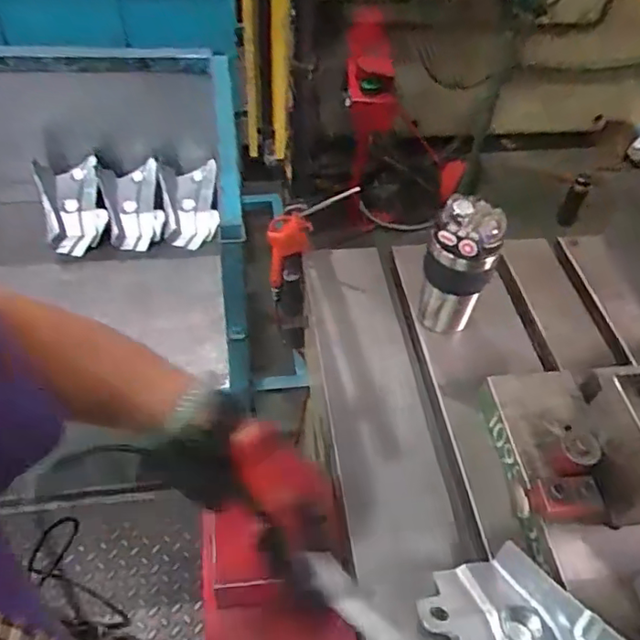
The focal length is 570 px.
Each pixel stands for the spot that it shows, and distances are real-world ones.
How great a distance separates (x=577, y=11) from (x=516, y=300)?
1.483m

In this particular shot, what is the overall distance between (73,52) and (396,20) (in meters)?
1.057

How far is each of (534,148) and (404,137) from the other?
58.8 cm

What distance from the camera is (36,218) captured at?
1246 millimetres

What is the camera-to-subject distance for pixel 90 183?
4.071 feet

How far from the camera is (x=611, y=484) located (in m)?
0.563

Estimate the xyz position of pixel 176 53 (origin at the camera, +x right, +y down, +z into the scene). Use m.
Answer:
(-0.279, -0.520, 1.107)

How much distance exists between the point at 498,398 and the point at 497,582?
210 millimetres

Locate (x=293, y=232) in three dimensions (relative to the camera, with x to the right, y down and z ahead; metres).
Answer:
(-0.037, -0.126, 0.817)

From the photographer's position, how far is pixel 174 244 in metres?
1.291

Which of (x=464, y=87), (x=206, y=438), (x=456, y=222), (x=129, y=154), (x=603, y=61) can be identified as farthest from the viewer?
(x=603, y=61)

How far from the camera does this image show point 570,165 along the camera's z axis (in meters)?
2.450

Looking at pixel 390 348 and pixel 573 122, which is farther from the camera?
pixel 573 122

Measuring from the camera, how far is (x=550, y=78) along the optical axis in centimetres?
213.3

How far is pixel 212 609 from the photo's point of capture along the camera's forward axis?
0.574 metres

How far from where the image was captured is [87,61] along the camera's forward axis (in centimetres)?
109.4

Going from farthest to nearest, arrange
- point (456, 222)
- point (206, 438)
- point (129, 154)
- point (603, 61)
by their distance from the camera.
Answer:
point (603, 61) > point (129, 154) > point (456, 222) > point (206, 438)

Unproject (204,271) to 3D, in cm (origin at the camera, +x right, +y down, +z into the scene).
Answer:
(-26.2, -11.1, 128.5)

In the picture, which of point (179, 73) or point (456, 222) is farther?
point (179, 73)

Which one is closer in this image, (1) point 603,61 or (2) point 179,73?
(2) point 179,73

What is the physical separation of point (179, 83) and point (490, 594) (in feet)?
3.612

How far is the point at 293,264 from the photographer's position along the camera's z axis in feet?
2.797

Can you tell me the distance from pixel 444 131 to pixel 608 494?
5.925ft
